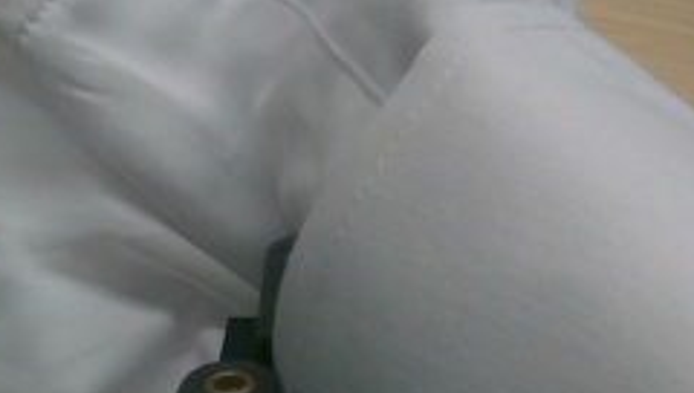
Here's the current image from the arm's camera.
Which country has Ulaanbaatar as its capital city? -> Ulaanbaatar is the capital of Mongolia.
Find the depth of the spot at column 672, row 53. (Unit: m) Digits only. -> 0.375
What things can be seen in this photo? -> Pale grey fabric, a dark gripper-like part with a brass-coloured ring, and a bit of light brown surface are in view.
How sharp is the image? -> The image is rather soft and blurry, with little fine detail.
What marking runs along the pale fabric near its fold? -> A line of small stitches runs along the fabric.
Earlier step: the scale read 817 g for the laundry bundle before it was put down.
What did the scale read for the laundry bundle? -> The scale read 817 g.
